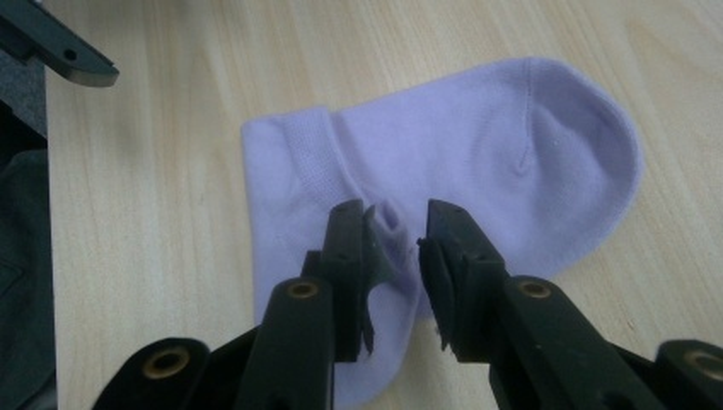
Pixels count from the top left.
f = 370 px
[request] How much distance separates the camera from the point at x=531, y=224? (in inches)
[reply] Approximately 5.1in.
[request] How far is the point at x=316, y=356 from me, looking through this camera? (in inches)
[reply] The point at x=316, y=356 sits about 2.1in away.
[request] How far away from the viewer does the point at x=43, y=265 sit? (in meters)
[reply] It's roughly 0.214m from the lens.
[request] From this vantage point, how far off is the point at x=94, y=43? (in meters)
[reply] Looks like 0.161m.
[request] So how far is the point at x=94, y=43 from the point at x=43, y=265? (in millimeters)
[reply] Estimated: 137mm.
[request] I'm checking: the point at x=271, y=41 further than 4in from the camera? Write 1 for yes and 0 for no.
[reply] 1
